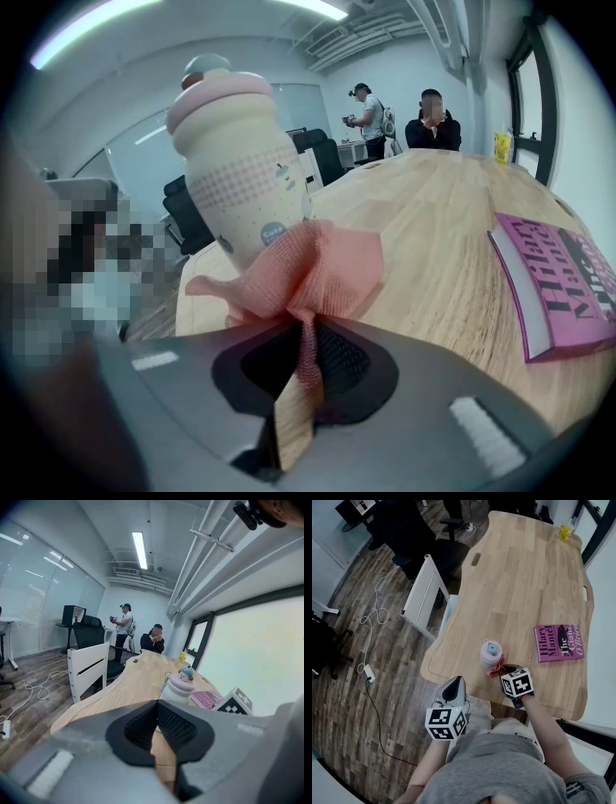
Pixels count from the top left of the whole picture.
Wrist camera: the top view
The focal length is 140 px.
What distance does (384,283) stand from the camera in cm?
12.2

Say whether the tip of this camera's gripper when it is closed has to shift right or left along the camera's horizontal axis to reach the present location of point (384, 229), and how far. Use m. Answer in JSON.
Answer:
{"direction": "right", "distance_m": 0.106}

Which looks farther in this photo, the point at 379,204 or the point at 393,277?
the point at 379,204

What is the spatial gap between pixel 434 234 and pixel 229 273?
0.929 feet

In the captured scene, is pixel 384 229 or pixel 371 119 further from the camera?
pixel 371 119

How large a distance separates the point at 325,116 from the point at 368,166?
375.9cm

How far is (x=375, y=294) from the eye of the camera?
11.7cm

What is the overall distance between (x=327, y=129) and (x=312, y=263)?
13.850ft

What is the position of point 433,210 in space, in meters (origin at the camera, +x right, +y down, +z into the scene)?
(0.194, -0.054, 0.188)

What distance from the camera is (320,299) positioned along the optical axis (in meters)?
0.10

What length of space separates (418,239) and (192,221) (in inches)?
82.81

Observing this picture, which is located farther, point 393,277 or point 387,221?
point 387,221

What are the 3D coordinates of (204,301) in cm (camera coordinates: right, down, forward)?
(-14.3, 7.8, 16.3)

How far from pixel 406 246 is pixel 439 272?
0.05 m

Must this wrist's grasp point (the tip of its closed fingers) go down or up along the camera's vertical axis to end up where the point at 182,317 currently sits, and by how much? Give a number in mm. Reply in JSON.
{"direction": "down", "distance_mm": 47}

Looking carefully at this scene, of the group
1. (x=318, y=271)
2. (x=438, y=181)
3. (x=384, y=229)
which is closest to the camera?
(x=318, y=271)

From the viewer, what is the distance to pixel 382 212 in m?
0.22

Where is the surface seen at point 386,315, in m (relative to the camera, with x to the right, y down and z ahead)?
(0.060, 0.056, 0.099)

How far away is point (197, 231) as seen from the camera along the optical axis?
1552mm

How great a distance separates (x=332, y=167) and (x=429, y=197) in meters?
1.27

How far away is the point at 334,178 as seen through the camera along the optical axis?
1338mm

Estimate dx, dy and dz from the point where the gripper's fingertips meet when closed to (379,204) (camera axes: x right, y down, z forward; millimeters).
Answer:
(132, -125, 138)

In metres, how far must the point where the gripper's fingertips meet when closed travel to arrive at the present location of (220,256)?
0.22

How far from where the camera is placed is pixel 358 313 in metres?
0.11

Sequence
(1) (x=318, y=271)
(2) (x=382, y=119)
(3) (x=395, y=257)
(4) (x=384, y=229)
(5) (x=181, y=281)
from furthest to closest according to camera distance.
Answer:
(2) (x=382, y=119)
(5) (x=181, y=281)
(4) (x=384, y=229)
(3) (x=395, y=257)
(1) (x=318, y=271)

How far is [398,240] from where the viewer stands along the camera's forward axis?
0.16 meters

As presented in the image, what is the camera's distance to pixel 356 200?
0.910 feet
